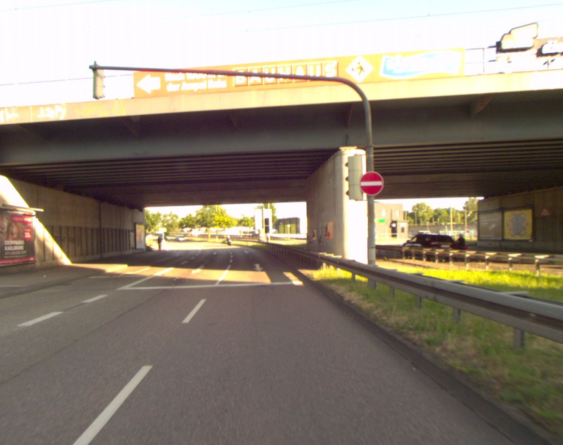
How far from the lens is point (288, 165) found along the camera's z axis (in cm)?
2121

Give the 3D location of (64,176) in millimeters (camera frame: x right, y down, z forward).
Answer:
(-12108, -2521, 21840)

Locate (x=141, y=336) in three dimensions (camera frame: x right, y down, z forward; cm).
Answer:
(-257, 207, 715)

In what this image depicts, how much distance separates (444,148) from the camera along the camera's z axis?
18.0 meters

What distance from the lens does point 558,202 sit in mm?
32385

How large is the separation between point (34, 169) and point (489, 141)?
20.0m

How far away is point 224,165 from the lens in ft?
67.0

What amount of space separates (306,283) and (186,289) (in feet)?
13.8

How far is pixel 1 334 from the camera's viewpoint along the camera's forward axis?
24.4 feet

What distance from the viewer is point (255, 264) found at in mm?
25239

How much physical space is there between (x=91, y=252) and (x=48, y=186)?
680 cm

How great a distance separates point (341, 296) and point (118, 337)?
17.1 ft

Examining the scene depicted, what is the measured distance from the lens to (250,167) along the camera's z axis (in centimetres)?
2132

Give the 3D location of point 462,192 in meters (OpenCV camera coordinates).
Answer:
(15.43, -2.53, 37.27)

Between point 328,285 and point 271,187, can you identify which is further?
point 271,187

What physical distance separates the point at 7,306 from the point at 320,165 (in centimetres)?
1502

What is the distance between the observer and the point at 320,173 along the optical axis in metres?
19.9

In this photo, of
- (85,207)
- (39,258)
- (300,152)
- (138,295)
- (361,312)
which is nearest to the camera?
(361,312)

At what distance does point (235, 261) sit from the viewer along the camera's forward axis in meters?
27.7

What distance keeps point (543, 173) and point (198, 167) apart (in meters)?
21.2

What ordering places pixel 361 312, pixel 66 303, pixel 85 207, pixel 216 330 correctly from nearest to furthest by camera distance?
pixel 216 330 < pixel 361 312 < pixel 66 303 < pixel 85 207

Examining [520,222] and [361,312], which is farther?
[520,222]

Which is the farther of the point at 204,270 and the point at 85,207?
the point at 85,207
